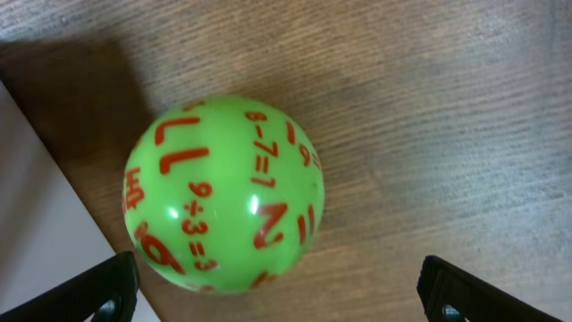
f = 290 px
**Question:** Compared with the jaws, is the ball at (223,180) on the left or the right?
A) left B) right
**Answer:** A

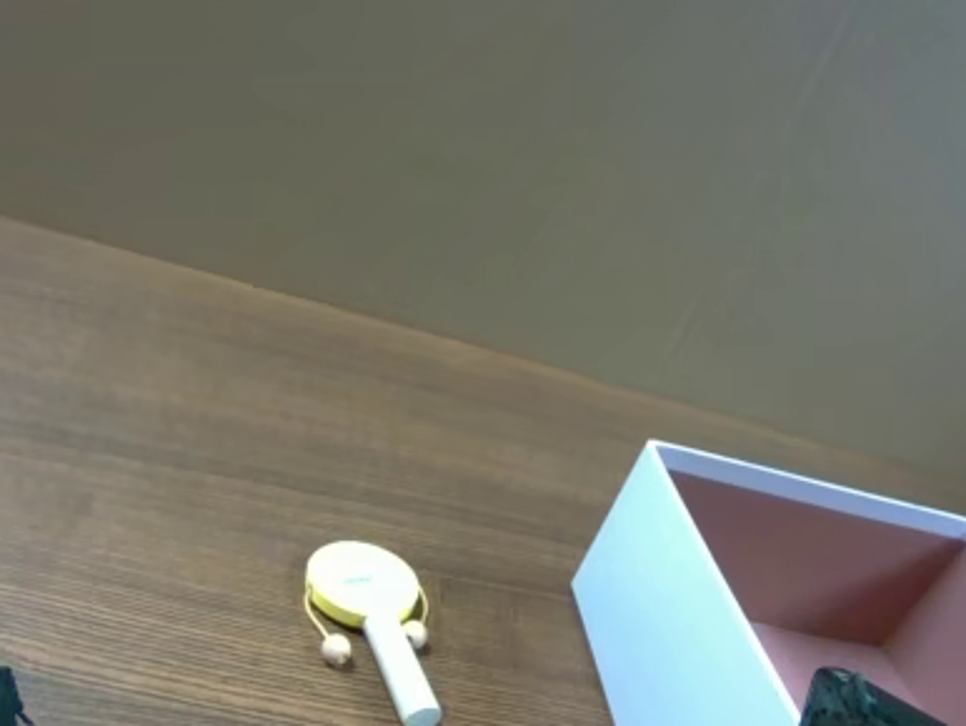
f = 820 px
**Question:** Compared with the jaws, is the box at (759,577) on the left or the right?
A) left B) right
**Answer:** B

